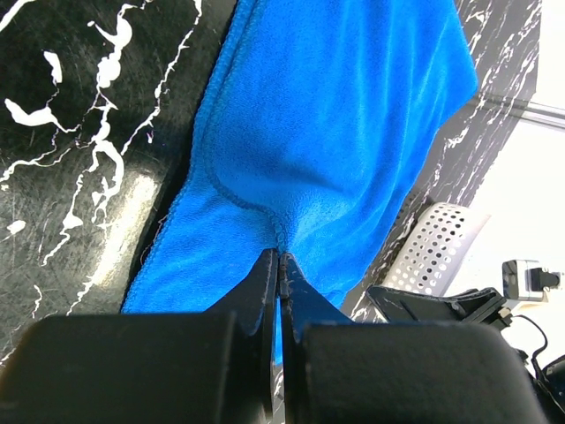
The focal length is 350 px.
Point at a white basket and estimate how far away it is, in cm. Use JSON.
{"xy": [428, 261], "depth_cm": 45.5}
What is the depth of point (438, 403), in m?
0.029
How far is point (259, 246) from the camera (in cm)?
24.9
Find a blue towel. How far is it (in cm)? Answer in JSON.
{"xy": [330, 94], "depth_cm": 23.3}
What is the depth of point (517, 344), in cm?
63.6
